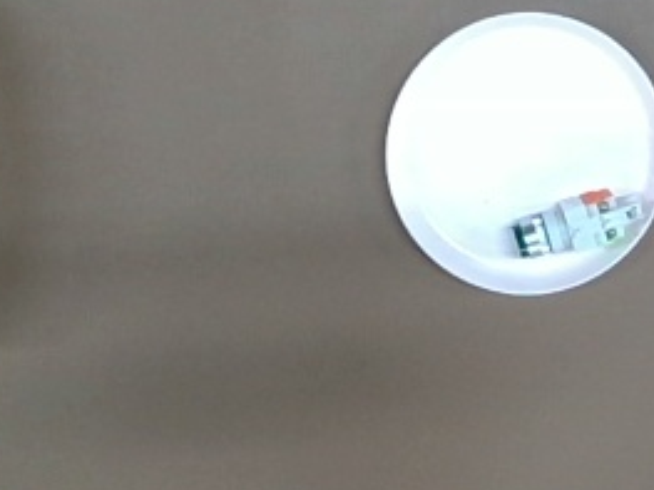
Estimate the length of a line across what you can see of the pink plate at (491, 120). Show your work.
Physical size ≈ 18.5 cm
Edge pixels: (527, 13), (527, 294)
Apparent size = 294 − 13 = 281 px
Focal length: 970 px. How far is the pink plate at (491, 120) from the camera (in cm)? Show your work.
Distance = focal length × physical size ÷ apparent size = 970 × 18.5 ÷ 281 = 63.9 cm
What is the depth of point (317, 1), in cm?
63.4
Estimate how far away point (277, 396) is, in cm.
67.8
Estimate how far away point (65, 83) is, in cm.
64.7
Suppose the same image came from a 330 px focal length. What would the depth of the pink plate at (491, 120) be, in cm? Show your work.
Distance = focal length × physical size ÷ apparent size = 330 × 18.5 ÷ 281 = 21.7 cm
